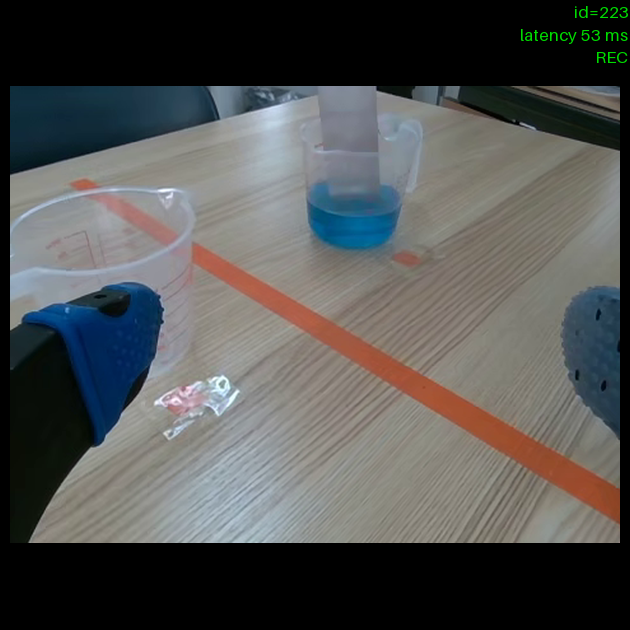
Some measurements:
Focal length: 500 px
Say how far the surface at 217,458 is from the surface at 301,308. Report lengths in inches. 5.1 inches
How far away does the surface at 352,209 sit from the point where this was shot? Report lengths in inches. 15.2 inches
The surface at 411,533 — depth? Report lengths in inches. 8.6 inches
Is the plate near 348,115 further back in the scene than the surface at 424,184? no
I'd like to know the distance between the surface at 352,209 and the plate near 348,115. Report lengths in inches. 2.7 inches
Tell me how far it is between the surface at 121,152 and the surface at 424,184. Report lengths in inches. 13.7 inches
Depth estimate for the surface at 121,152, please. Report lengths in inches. 22.8 inches
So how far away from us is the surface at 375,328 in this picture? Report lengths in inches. 13.1 inches
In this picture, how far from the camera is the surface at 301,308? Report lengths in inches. 13.6 inches
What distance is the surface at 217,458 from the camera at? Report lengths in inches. 9.7 inches
